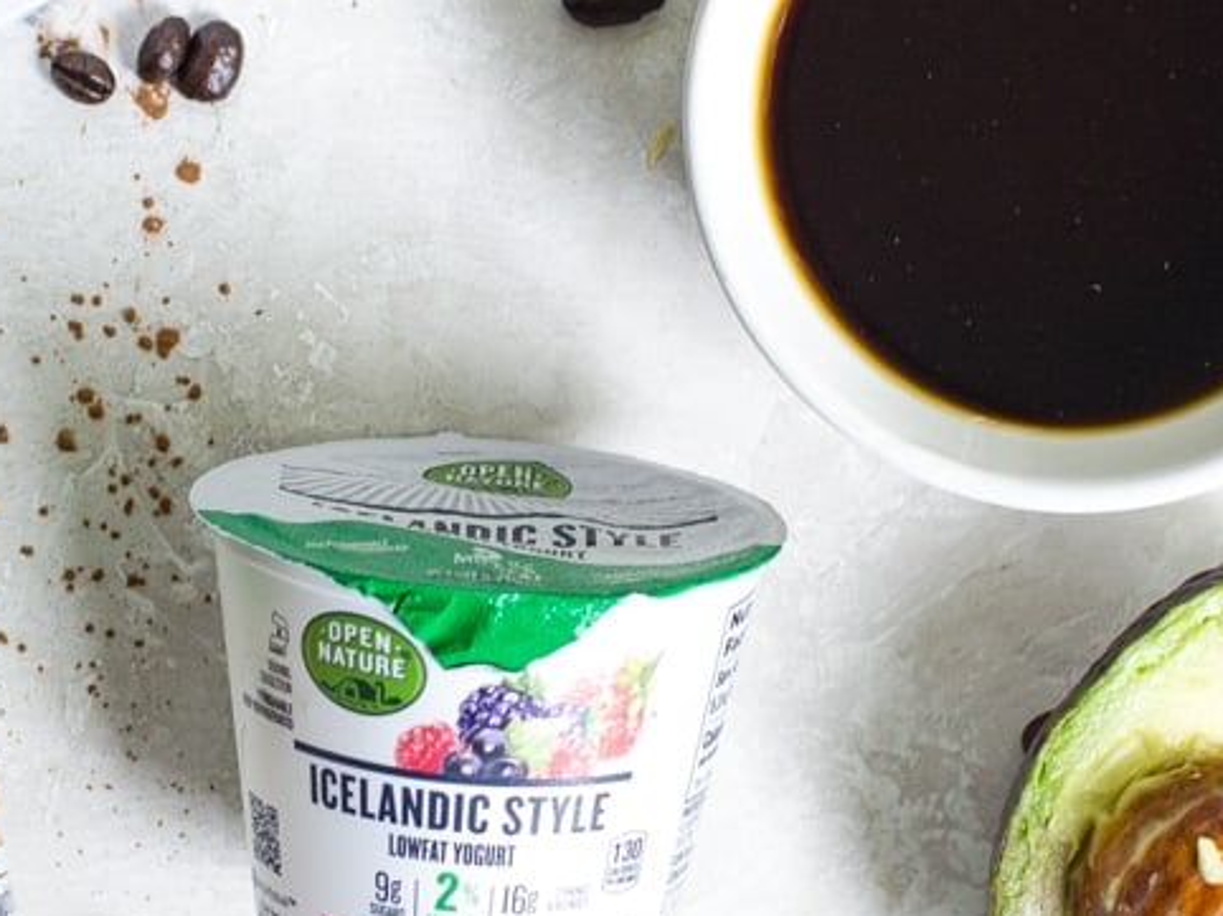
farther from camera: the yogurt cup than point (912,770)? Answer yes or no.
No
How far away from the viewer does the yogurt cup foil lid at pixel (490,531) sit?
0.526m
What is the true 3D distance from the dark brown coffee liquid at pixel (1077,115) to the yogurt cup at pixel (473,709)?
0.128m
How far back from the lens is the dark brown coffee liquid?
0.557m
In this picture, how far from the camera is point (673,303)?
0.600m
